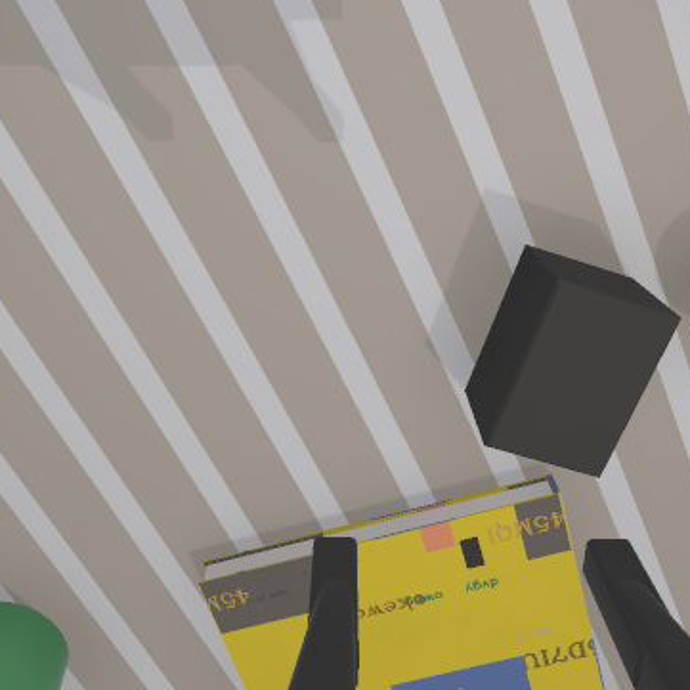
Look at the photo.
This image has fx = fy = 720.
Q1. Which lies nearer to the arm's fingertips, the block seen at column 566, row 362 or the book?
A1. the block

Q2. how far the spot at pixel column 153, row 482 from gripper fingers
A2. approx. 200 mm

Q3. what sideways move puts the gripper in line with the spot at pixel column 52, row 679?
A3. left 160 mm

